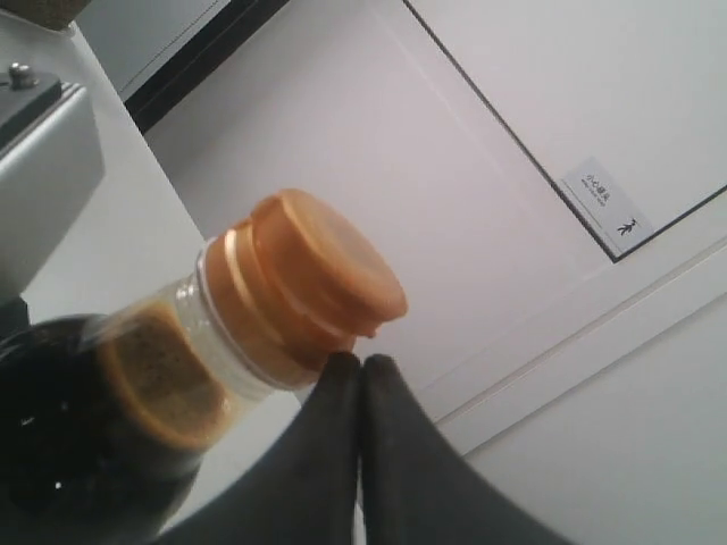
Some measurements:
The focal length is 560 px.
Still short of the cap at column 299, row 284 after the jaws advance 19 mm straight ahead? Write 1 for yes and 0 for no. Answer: 0
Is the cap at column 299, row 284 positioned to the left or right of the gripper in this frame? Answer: left
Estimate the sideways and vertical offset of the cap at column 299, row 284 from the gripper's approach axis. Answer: left: 13 mm, up: 23 mm
